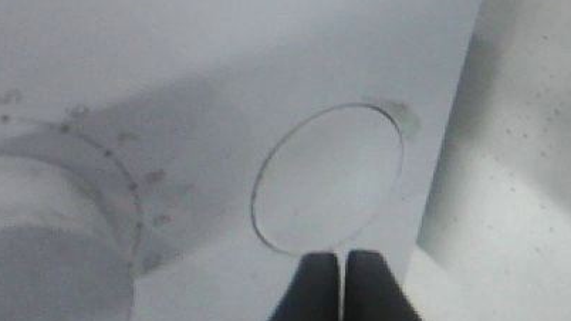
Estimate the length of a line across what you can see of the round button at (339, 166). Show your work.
Real span: about 3.6 cm
Edges: (265, 241), (389, 117)
Apparent span = sqrt((389 - 265)^2 + (241 - 117)^2) = 175 px
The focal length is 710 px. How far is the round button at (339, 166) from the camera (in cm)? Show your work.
Distance = focal length * real span / apparent span = 710 * 3.6 / 175 = 14.6 cm
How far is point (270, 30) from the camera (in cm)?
12.1
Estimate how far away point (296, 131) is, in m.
0.134
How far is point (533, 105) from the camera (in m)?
0.157
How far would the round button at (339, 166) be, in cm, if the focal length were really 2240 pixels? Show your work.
Distance = focal length * real span / apparent span = 2240 * 3.6 / 175 = 46.1 cm
